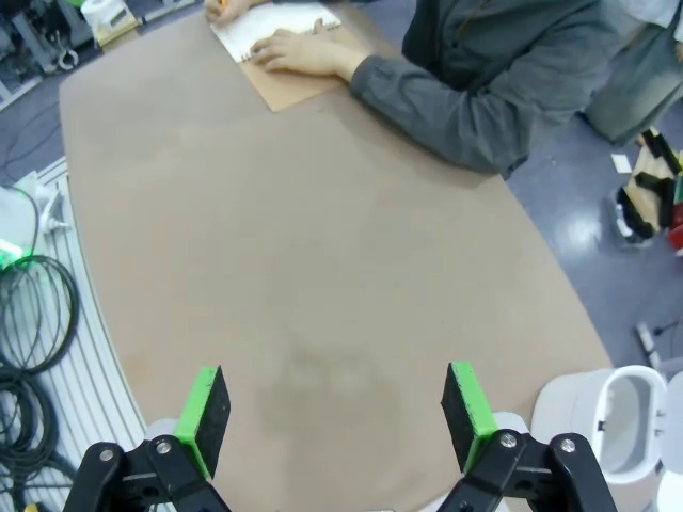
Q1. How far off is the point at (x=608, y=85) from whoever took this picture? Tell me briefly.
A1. The point at (x=608, y=85) sits about 148.8 cm away.

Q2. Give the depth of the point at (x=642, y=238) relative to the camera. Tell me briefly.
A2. I'd estimate 143.1 cm.

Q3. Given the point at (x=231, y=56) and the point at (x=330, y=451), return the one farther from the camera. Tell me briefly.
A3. The more distant is the point at (x=231, y=56).

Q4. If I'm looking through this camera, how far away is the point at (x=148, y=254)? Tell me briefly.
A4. 47.4 cm from the camera.

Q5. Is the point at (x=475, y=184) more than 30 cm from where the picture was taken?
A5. yes

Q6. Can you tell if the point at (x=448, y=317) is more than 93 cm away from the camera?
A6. no

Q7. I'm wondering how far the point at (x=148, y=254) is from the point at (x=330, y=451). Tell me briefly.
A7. It comes to 34.1 cm.

